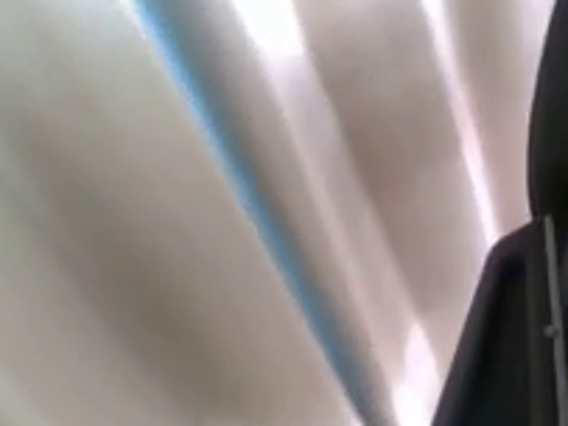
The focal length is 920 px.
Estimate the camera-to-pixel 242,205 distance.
78.2 cm
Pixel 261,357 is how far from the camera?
92.3 cm
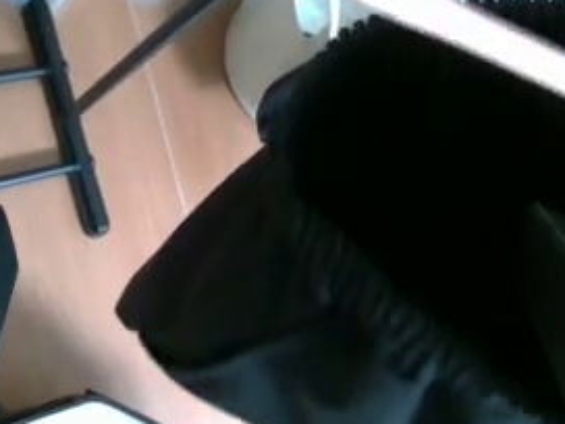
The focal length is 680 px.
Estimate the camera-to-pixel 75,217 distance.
113.7 cm
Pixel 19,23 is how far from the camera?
113.5 cm
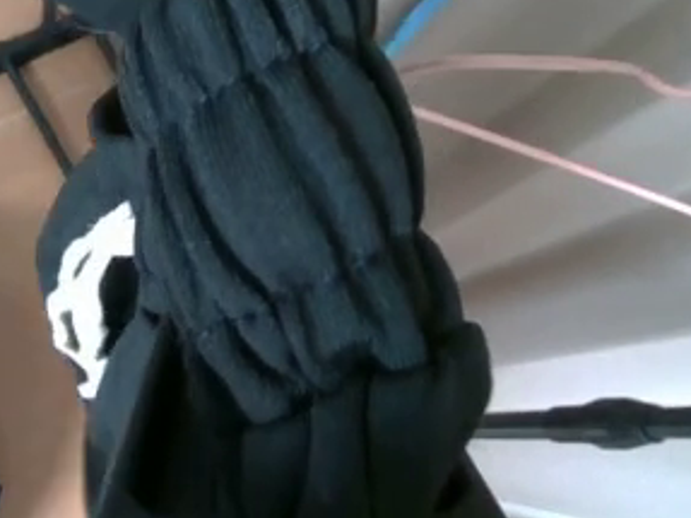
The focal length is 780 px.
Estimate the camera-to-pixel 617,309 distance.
81.9 cm
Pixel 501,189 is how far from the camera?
84.3 cm
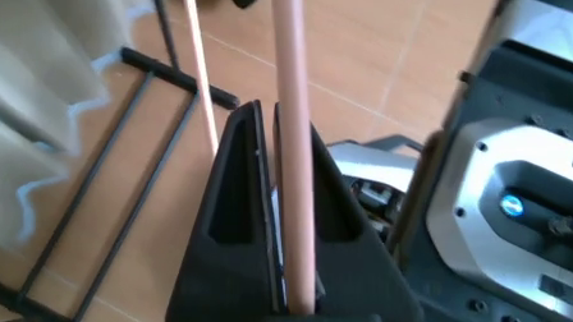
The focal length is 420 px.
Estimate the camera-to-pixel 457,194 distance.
35.9 cm
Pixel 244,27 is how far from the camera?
136.2 cm
